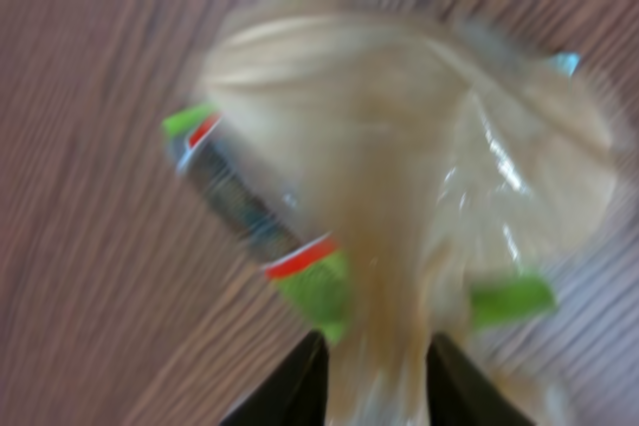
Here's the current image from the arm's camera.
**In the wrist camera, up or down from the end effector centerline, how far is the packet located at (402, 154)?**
1.3cm up.

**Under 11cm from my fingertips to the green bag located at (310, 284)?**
No.

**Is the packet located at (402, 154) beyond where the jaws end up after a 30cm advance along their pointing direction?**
No.

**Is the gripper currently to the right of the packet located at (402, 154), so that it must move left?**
No.

